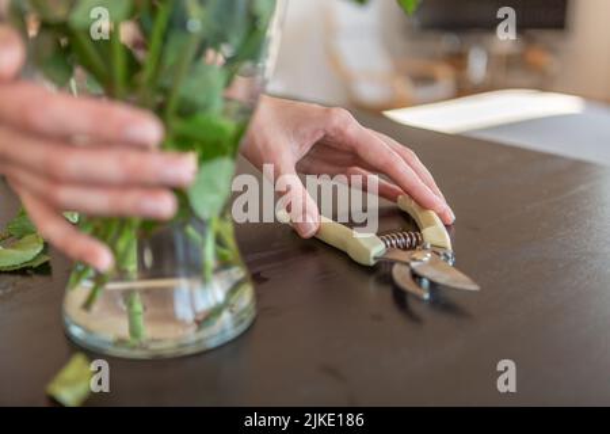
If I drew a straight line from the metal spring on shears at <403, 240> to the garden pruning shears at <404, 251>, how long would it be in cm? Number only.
2.8
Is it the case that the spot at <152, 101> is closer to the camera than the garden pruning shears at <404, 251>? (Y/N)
Y
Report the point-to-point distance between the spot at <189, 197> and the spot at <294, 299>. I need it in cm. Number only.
13.9
